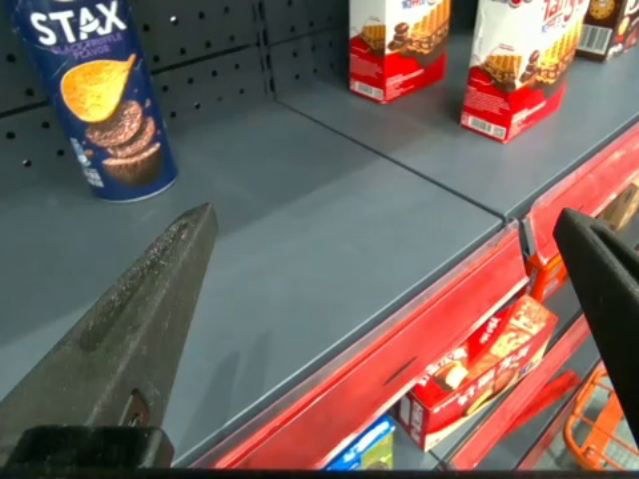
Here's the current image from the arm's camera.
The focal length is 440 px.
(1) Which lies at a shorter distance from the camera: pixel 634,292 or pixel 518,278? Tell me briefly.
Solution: Pretty sure it's pixel 634,292.
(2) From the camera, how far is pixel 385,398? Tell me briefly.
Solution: Pixel 385,398 sits about 0.252 metres away.
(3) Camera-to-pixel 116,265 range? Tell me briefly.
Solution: Roughly 0.310 metres from the viewpoint.
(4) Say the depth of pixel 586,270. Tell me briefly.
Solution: Around 0.103 metres.
